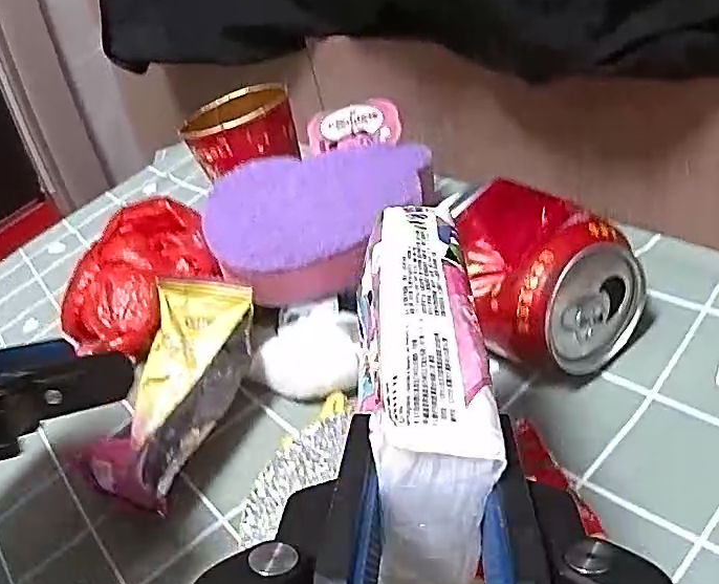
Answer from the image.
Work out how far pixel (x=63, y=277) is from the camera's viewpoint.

456mm

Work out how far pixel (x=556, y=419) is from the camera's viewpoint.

239mm

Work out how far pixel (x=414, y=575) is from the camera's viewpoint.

114mm

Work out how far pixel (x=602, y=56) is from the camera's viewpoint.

250mm

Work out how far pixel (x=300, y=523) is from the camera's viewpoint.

91mm

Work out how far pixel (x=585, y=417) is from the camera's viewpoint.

236mm

